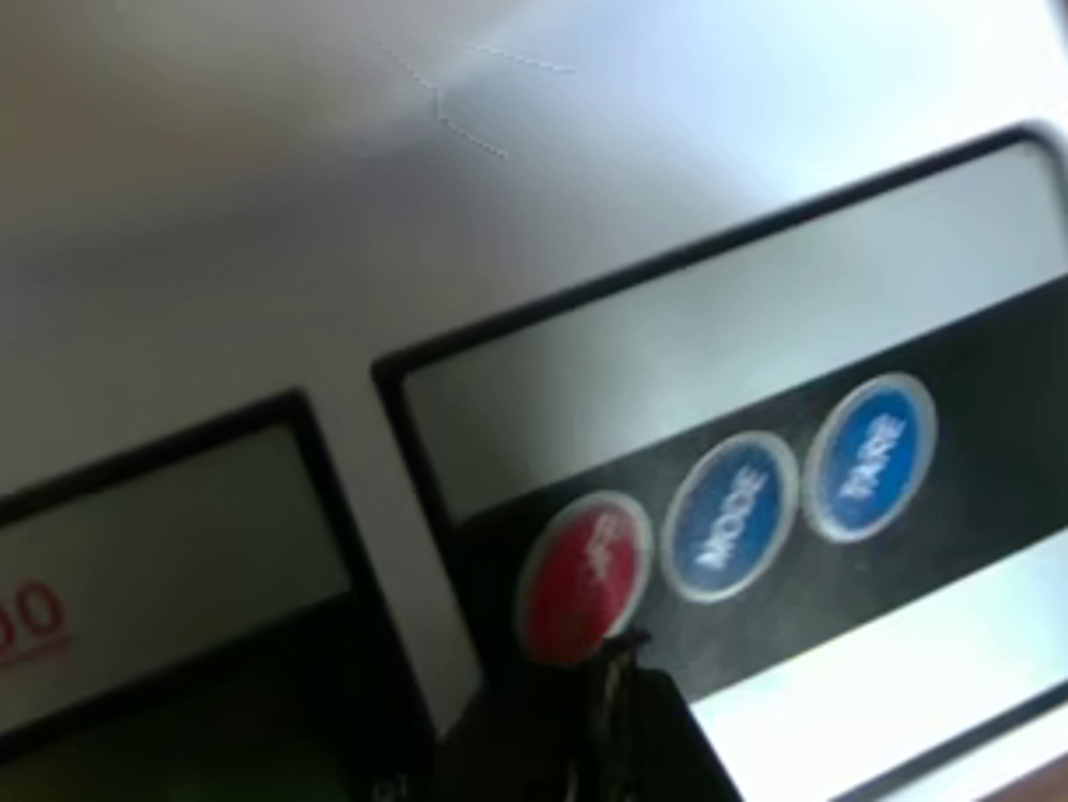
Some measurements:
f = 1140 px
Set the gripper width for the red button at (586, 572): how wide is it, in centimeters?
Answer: 1.0 centimeters
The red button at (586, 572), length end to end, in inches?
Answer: 0.6 inches
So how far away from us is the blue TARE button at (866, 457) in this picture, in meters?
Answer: 0.104 meters
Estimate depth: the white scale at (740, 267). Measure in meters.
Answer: 0.100 meters
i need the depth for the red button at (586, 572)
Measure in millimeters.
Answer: 98 millimeters
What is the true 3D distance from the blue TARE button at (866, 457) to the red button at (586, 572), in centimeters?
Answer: 2.8 centimeters
